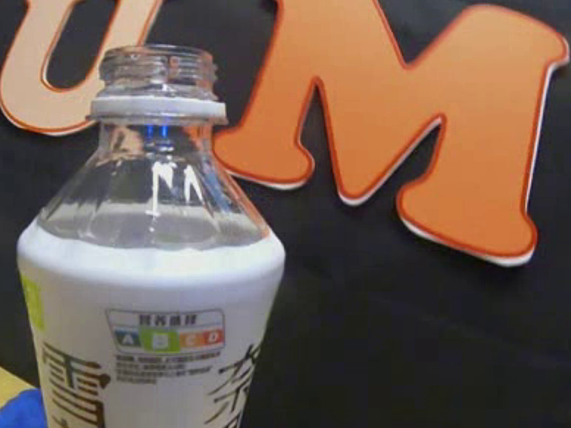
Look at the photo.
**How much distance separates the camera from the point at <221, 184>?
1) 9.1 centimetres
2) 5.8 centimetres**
1

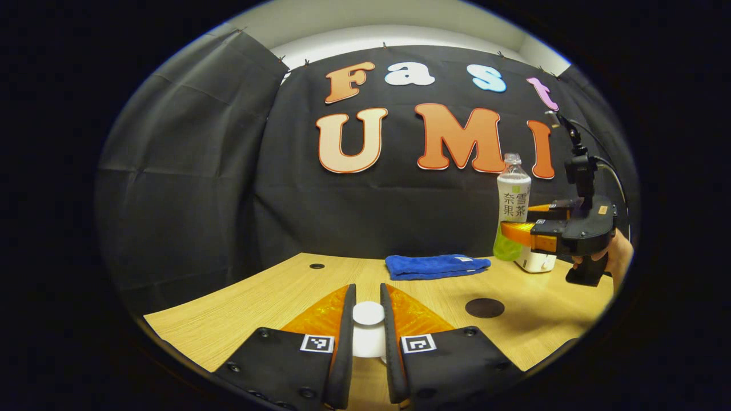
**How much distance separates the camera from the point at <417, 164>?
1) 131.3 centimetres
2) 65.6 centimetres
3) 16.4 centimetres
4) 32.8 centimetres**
2

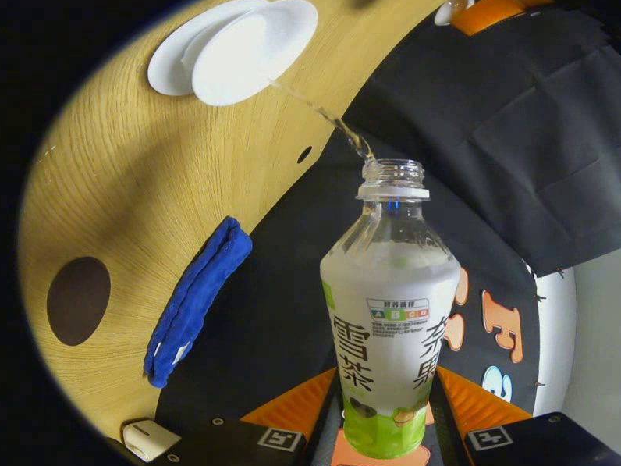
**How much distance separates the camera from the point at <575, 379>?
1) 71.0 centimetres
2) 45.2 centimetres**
1

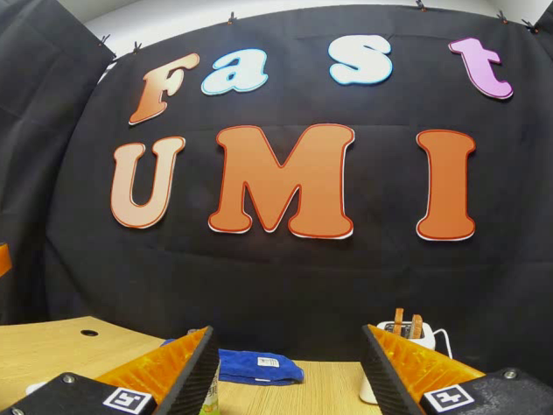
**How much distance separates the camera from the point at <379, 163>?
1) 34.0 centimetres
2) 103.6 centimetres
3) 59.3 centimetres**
3

